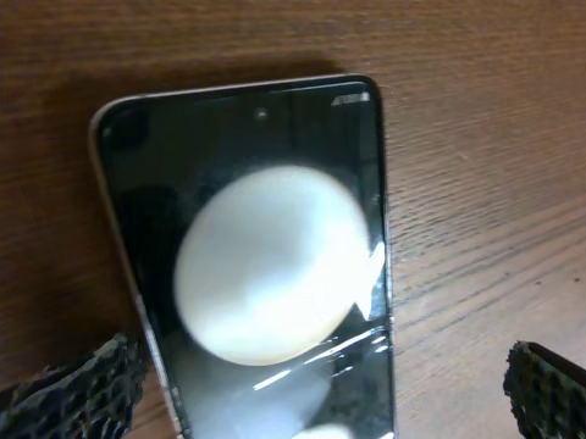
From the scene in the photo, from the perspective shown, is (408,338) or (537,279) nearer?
(408,338)

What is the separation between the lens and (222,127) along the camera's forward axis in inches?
3.50

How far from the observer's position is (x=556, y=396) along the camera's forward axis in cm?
7.5

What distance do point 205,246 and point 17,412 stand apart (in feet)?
0.142

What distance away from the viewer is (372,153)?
10.9 centimetres

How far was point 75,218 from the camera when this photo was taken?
91mm

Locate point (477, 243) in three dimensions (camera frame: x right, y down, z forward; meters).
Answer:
(0.078, 0.010, 0.160)

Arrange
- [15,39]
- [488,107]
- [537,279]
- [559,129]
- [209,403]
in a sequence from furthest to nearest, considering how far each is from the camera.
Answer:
[537,279]
[559,129]
[488,107]
[209,403]
[15,39]

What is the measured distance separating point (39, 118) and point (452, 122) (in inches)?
4.77

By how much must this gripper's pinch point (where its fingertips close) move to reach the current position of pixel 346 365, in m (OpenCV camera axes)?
(0.008, 0.012, 0.029)

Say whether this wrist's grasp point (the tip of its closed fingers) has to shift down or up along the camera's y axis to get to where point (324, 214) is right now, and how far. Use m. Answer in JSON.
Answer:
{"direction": "up", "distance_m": 0.035}

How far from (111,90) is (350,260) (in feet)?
0.238

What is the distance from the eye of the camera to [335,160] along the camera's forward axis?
0.340ft

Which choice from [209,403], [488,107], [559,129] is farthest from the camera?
[559,129]

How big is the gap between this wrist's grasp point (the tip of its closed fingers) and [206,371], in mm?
31

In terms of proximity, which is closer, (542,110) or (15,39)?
(15,39)

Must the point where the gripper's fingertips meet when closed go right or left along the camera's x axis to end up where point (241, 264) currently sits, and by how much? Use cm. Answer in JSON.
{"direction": "left", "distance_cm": 2.1}

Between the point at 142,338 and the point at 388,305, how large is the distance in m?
0.073

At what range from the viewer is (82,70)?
0.281 ft

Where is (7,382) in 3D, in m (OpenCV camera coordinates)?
(-0.062, 0.036, 0.093)

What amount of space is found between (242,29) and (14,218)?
65 millimetres

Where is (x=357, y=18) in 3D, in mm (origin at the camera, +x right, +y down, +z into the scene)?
(18, -57, 111)

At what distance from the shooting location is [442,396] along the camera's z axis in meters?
0.174

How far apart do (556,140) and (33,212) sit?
7.72 inches

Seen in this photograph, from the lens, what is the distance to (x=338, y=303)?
0.379ft

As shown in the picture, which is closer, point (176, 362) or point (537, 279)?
point (176, 362)

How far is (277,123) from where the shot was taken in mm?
94
